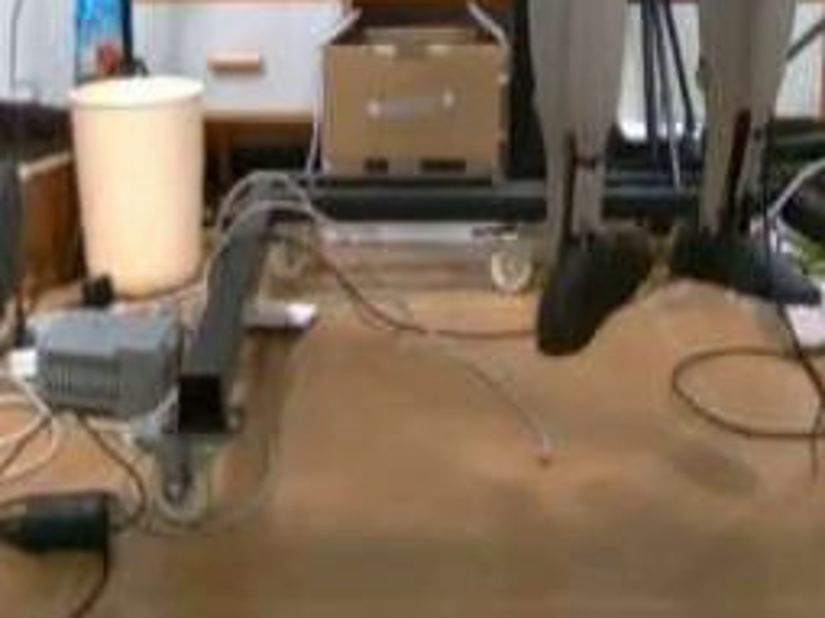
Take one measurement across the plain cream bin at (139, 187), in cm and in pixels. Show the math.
Physical size ≈ 21.4 cm
Edge pixels: (79, 187), (202, 187)
Apparent size = 202 − 79 = 123 px
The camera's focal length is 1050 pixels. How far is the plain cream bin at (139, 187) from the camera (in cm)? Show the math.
Distance from the camera = focal length × physical size ÷ apparent size = 1050 × 21.4 ÷ 123 = 182.7 cm
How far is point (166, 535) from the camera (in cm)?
119.0
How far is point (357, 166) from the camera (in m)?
2.12
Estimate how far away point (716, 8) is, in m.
1.20
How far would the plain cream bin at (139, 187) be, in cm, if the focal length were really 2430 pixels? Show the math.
Distance from the camera = focal length × physical size ÷ apparent size = 2430 × 21.4 ÷ 123 = 422.8 cm
